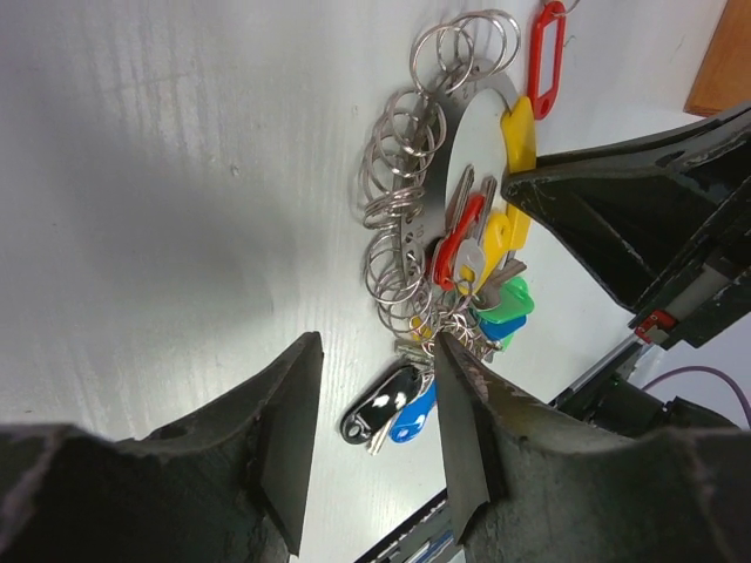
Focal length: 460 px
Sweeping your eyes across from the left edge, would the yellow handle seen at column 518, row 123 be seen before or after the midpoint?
After
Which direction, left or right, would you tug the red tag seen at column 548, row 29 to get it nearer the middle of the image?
Left
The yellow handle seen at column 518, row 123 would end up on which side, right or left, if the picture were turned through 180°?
Left
